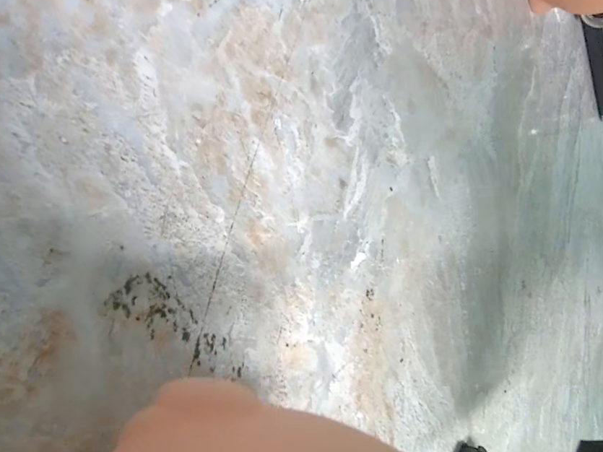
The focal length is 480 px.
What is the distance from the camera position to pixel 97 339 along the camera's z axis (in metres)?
0.132

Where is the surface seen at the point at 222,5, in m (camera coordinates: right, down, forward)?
(-0.029, -0.073, 0.171)

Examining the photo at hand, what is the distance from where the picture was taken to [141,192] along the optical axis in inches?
5.68

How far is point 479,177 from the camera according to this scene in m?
0.312

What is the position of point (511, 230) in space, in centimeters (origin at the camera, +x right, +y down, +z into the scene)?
(13.9, 0.4, 34.4)

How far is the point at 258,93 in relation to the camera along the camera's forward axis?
181 millimetres

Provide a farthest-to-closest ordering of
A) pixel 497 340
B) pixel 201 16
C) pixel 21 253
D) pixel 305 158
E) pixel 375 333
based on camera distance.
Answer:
1. pixel 497 340
2. pixel 375 333
3. pixel 305 158
4. pixel 201 16
5. pixel 21 253

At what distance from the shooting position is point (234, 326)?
16.8cm

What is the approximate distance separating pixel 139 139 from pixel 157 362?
0.211 ft

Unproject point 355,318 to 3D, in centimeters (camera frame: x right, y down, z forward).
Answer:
(2.2, 3.8, 21.7)

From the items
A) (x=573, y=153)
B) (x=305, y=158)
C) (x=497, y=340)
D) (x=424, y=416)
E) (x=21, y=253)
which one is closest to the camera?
(x=21, y=253)

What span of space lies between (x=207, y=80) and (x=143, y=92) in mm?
26

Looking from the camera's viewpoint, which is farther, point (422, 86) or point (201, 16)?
point (422, 86)

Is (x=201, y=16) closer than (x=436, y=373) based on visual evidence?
Yes

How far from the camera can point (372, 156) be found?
0.760ft

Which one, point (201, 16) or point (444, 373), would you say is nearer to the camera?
point (201, 16)

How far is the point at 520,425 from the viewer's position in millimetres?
339

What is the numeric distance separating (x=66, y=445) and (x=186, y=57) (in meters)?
0.116

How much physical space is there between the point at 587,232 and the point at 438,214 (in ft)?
0.876

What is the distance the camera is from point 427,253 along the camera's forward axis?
0.865 feet

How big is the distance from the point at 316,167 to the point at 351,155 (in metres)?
0.024

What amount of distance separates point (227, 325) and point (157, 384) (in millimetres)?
31

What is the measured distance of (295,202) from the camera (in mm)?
193
